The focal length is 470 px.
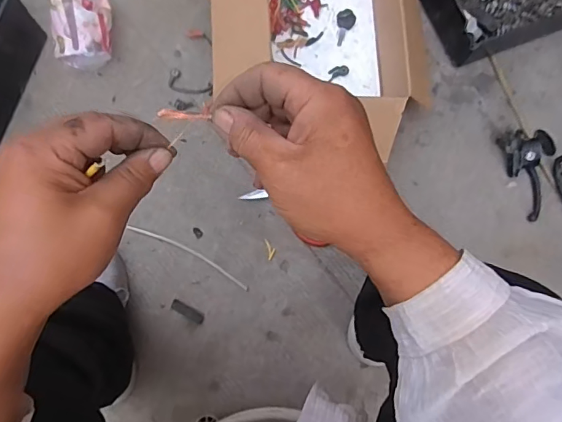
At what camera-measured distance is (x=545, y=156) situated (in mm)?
864

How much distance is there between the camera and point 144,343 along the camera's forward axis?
76.3 cm

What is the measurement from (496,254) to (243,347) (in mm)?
463

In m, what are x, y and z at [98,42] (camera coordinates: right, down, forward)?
(-0.311, -0.286, 0.801)

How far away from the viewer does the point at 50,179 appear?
231 millimetres

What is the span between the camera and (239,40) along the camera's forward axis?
72.4 cm

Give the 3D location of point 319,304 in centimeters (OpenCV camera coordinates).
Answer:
(6.3, 15.5, 78.7)

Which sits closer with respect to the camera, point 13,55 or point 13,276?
point 13,276

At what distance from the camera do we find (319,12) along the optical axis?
87.0cm

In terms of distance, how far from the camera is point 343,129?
245mm

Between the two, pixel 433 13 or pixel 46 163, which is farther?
pixel 433 13

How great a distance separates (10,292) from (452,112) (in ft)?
2.654

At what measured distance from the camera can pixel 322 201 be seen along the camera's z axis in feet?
0.800

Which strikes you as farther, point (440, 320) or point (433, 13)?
point (433, 13)

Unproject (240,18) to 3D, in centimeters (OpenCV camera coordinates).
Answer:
(-6.2, -29.4, 72.3)

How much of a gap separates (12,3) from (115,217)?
0.675m

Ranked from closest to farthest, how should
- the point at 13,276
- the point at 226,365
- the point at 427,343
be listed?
the point at 13,276 → the point at 427,343 → the point at 226,365

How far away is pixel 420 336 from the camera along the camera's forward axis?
0.257 m

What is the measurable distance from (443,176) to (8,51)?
2.503 ft

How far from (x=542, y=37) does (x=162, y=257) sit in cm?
82.0

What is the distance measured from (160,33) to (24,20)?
222 mm

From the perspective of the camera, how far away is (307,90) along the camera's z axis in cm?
25.1

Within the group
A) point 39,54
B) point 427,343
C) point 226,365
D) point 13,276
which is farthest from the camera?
point 39,54
